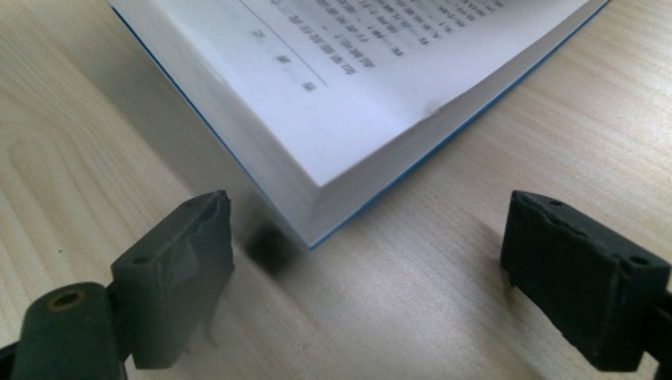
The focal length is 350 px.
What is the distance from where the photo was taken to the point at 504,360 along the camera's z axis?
90 millimetres

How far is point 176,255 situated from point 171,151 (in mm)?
69

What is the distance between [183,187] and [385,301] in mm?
76

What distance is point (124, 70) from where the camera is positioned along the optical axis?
143mm

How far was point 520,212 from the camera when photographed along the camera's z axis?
0.07 meters

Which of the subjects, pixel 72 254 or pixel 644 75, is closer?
pixel 72 254

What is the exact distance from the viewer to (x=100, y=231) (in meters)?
0.11

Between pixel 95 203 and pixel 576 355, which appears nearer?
pixel 576 355

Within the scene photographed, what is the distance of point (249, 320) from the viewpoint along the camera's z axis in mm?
96

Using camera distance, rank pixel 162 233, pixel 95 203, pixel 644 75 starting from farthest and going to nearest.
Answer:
pixel 644 75
pixel 95 203
pixel 162 233

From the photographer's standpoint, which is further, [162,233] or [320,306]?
[320,306]

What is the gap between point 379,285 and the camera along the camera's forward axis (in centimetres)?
10.0

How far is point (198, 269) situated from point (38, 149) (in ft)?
0.32

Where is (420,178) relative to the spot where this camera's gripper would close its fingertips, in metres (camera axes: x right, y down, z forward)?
(0.020, -0.010, 0.005)

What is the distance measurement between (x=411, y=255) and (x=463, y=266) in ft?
0.05

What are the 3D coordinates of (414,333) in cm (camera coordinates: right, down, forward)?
(2.2, 3.9, 9.4)

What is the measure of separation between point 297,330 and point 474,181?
0.07 metres

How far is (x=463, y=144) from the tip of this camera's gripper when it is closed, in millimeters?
45

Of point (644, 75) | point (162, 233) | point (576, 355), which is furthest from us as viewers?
point (644, 75)

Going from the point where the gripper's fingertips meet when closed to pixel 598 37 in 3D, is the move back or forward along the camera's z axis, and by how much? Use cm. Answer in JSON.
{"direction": "forward", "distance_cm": 3.7}

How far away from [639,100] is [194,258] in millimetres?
166

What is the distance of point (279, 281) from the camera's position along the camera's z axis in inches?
3.98

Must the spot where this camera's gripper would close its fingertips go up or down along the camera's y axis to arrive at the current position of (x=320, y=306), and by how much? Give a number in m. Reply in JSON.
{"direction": "down", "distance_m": 0.027}

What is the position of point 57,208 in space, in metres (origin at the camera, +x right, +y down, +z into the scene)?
(-0.092, 0.006, 0.113)

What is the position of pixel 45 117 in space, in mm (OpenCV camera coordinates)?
(-111, -27, 131)

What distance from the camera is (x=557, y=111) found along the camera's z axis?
130mm

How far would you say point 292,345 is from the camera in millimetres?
93
